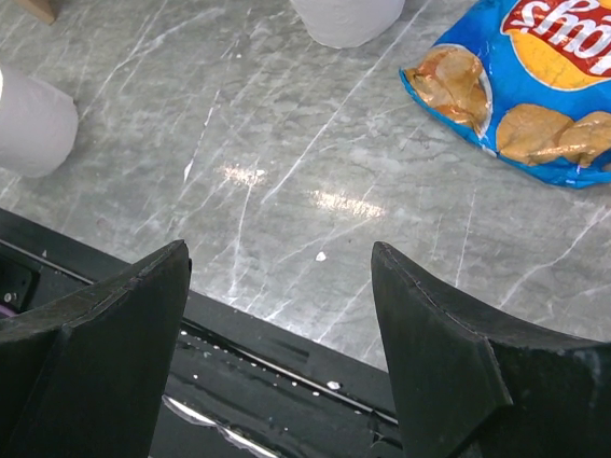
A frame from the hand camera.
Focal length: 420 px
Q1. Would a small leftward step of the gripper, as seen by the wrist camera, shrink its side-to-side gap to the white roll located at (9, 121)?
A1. yes

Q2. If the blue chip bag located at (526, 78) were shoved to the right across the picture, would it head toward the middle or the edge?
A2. the edge

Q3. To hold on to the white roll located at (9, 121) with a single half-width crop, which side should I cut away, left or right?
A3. right

